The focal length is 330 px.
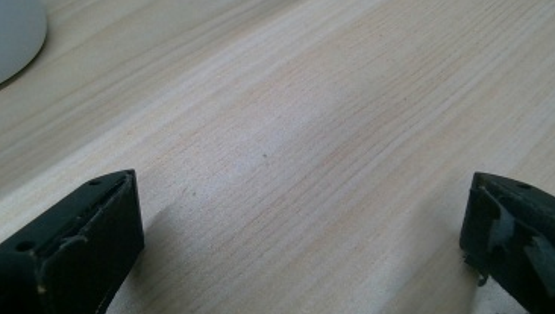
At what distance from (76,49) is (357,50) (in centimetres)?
11.1

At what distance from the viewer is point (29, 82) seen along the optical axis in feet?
0.398

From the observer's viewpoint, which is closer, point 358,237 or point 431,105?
point 358,237

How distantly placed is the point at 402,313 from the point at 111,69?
129mm

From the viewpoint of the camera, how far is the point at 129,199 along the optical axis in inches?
3.05

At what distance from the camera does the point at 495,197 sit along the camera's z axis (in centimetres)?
7.7

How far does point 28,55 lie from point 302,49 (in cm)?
10.4

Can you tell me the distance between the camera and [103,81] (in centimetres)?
12.2

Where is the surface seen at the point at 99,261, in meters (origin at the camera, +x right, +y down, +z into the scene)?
(-0.037, 0.022, 0.066)

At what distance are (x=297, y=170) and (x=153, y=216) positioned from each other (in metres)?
0.047

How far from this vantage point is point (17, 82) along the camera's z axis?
121 millimetres

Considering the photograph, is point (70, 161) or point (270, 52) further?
point (270, 52)

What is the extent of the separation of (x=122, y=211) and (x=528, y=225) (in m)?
0.088

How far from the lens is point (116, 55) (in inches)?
5.05

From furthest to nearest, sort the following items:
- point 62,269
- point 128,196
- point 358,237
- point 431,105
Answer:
1. point 431,105
2. point 358,237
3. point 128,196
4. point 62,269

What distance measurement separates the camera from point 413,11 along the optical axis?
0.142m

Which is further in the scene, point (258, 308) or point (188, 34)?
point (188, 34)

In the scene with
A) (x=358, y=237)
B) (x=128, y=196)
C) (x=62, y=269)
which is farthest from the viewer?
(x=358, y=237)

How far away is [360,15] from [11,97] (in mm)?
139

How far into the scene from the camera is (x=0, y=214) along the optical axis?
9.8 centimetres

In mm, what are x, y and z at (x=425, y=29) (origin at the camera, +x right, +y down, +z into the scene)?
(61, -52, 137)

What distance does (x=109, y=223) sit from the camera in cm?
6.9

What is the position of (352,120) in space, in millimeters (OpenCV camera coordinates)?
(26, -13, 116)
